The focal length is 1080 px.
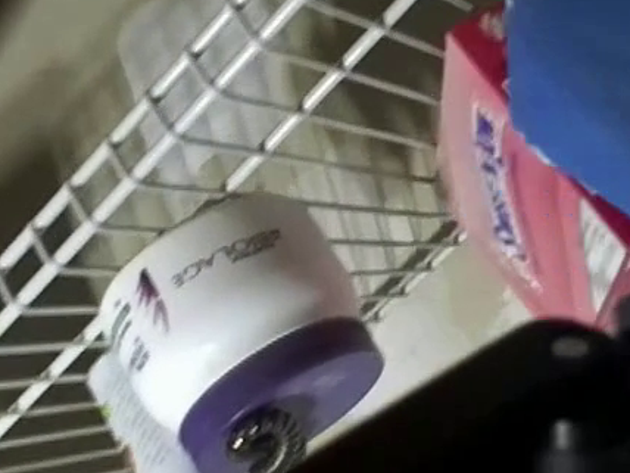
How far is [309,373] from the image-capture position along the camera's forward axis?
44.9cm

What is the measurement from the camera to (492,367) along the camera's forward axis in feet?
0.383

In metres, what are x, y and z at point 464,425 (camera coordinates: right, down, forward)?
(0.015, 0.019, 0.108)

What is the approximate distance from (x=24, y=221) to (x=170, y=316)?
0.559m

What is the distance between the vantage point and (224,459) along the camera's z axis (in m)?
0.464

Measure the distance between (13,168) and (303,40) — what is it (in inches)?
12.11

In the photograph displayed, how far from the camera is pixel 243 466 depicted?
0.471 metres

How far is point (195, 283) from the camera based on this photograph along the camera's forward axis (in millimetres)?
458

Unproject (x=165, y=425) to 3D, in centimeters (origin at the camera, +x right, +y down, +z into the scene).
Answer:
(-6.0, 7.8, 48.3)

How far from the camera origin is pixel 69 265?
0.485 m

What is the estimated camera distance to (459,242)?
710mm

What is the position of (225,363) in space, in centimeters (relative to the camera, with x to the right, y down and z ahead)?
(-3.3, 4.9, 44.9)

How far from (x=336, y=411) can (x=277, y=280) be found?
0.073 m

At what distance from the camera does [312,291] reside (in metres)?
0.461

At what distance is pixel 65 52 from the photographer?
0.968 meters

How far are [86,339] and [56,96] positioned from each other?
1.595 ft

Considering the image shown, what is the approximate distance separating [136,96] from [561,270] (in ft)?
1.758
